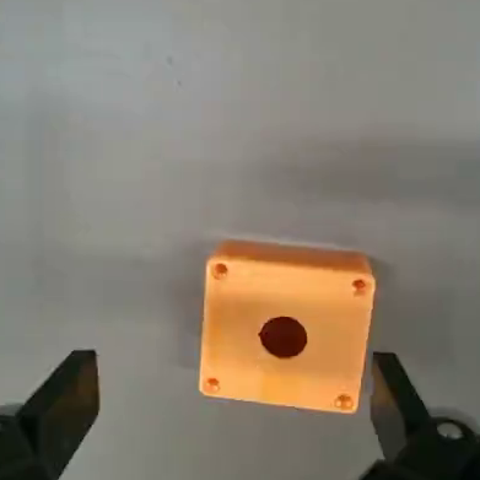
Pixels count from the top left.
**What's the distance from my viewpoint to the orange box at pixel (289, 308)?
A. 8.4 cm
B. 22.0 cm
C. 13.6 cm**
B. 22.0 cm

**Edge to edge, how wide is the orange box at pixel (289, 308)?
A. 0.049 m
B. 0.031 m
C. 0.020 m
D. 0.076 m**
D. 0.076 m

